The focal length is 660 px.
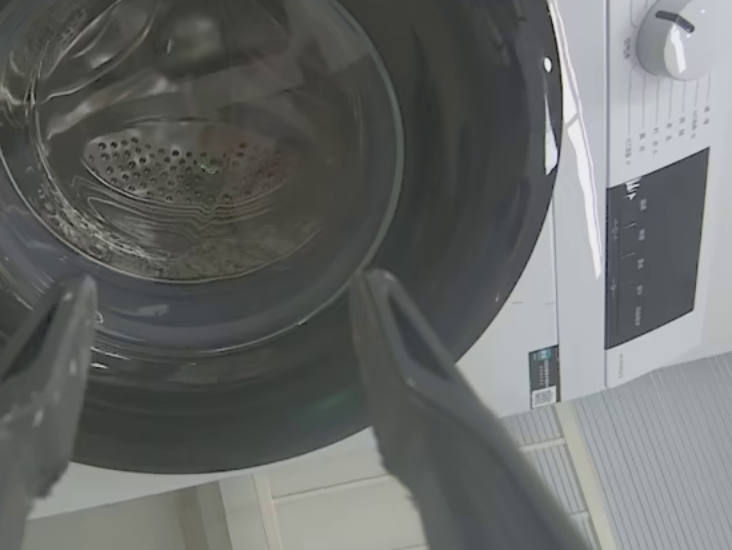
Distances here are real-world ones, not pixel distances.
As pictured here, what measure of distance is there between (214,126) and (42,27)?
134mm

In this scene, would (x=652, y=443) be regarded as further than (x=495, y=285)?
Yes

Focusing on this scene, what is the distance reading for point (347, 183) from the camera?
483 millimetres

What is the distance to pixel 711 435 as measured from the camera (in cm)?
206.7

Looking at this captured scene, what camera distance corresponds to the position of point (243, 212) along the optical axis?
505 mm

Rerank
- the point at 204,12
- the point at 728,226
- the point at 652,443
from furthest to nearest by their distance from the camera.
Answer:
1. the point at 652,443
2. the point at 728,226
3. the point at 204,12

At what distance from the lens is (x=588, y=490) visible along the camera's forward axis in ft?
6.67

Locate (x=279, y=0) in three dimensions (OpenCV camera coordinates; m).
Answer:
(-0.055, -0.174, 0.408)

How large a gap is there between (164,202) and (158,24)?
0.14 meters

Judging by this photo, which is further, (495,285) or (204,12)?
(495,285)

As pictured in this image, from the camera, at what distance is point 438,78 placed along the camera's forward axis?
0.42 meters

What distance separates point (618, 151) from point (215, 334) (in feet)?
1.08

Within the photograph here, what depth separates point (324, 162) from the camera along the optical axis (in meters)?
0.48

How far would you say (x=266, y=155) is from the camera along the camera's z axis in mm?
480

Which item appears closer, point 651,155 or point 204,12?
point 204,12

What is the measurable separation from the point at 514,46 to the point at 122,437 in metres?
0.40

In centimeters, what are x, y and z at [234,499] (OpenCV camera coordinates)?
(-43.1, 73.0, 211.7)

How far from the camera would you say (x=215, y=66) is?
43.6 centimetres

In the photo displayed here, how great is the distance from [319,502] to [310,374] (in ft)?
5.63

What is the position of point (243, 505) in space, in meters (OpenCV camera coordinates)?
(-0.398, 0.741, 2.107)

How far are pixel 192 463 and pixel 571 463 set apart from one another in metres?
1.71

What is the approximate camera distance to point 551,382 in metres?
0.61

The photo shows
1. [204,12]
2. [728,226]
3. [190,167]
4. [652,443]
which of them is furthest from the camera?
[652,443]
